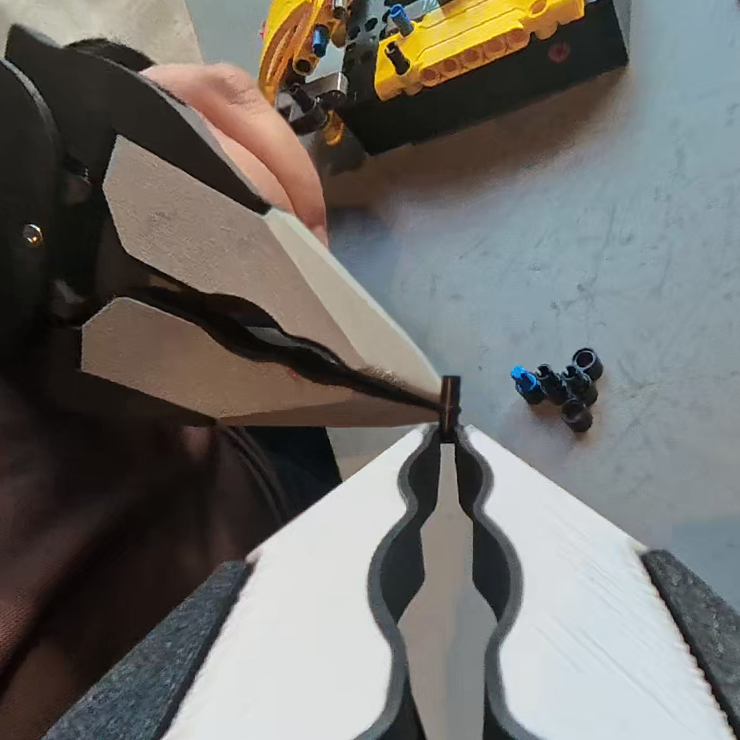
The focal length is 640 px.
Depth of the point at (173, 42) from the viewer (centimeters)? 221.1
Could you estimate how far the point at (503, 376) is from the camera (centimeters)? 20.6
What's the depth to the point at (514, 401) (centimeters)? 19.9
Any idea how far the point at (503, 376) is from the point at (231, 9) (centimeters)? 30.0
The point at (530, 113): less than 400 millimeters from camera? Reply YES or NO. YES
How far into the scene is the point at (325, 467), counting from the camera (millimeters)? 400
